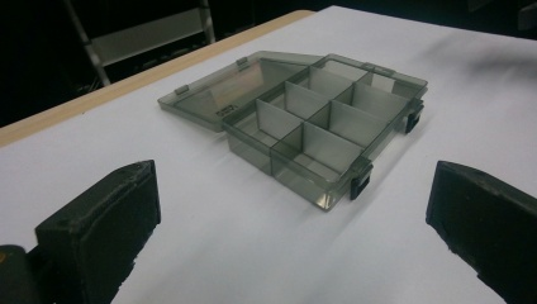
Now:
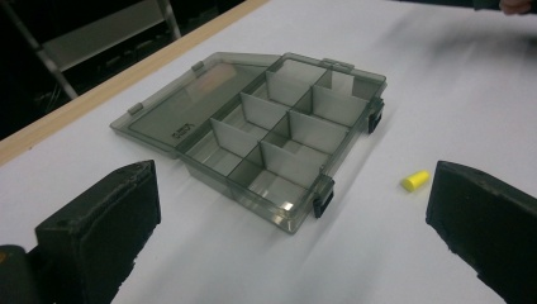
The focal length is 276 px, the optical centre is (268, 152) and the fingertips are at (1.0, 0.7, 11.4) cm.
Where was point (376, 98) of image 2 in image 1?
[416, 99]
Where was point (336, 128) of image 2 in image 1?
[377, 118]
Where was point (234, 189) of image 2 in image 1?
[277, 161]
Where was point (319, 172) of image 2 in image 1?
[360, 154]
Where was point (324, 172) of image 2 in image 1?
[364, 155]
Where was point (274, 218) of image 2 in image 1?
[311, 193]
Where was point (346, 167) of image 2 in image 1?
[383, 159]
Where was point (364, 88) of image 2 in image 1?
[404, 90]
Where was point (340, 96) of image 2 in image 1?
[381, 93]
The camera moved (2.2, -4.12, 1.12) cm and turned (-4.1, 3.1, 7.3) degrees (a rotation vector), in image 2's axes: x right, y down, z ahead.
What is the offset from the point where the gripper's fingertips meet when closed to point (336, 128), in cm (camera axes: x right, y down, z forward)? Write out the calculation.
Match in image 1: (377, 118)
Lens distortion: small
Without the rotation = (377, 118) rotated by (4.1, -3.1, -7.3) degrees = (355, 86)
Disparity in y = 86 - 128 = -42 px
Pixels from centre = 86 - 152 = -66 px
Depth = (focal length · move down - pixels from centre · move ahead) / disparity = (276 · (-4.12) - (-66) · 1.12) / (-42) = (-1137.12 - (-73.92)) / (-42) = -1063.2 / (-42) = 25.3 cm
Right of the camera = (x - centre x) · depth / focal length = (336 - 268) · 25.3 / 276 = 6.2 cm
Down from the camera = (y - centre y) · depth / focal length = (128 - 152) · 25.3 / 276 = -2.2 cm
Offset = (right, down, depth) - fingertips = (6.2, -2.2, 25.3) - (1.0, 0.7, 11.4) = (5.2, -2.9, 13.9) cm
Between the fingers? no
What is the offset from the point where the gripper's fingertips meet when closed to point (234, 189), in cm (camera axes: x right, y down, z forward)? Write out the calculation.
Match in image 1: (277, 161)
Lens distortion: small
Without the rotation = (277, 161) rotated by (4.1, -3.1, -7.3) degrees = (262, 141)
Disparity in y = 141 - 189 = -48 px
Pixels from centre = 141 - 152 = -11 px
Depth = (focal length · move down - pixels from centre · move ahead) / disparity = (276 · (-4.12) - (-11) · 1.12) / (-48) = (-1137.12 - (-12.32)) / (-48) = -1124.8 / (-48) = 23.4 cm
Right of the camera = (x - centre x) · depth / focal length = (234 - 268) · 23.4 / 276 = -2.9 cm
Down from the camera = (y - centre y) · depth / focal length = (189 - 152) · 23.4 / 276 = 3.1 cm
Offset = (right, down, depth) - fingertips = (-2.9, 3.1, 23.4) - (1.0, 0.7, 11.4) = (-3.9, 2.4, 12.0) cm
Between the fingers? no
